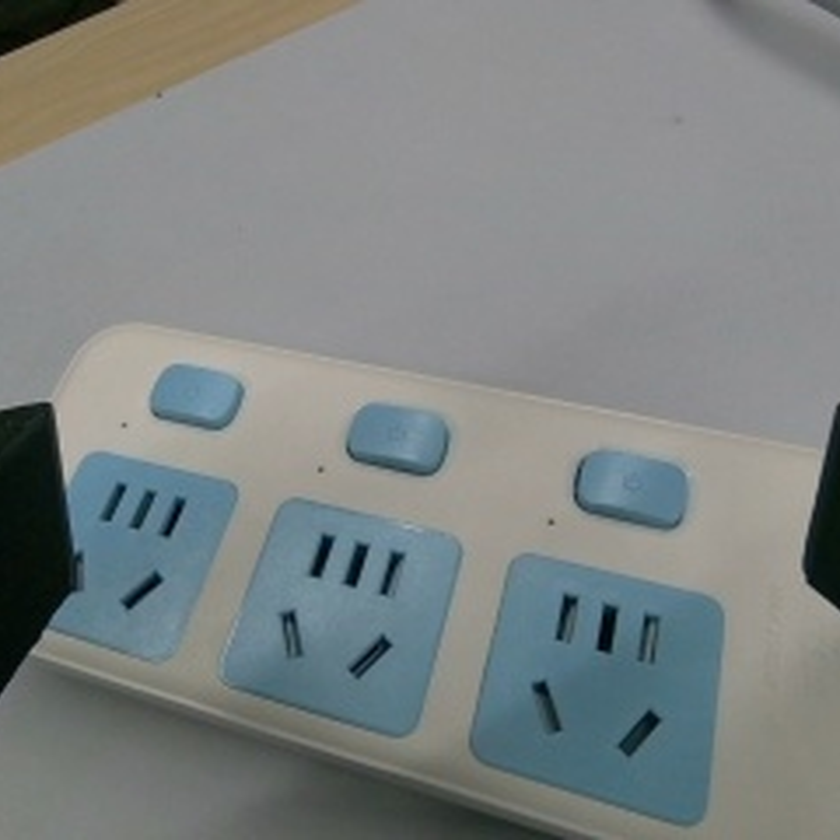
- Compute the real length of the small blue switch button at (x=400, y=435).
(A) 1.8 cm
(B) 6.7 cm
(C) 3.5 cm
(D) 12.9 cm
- (A) 1.8 cm
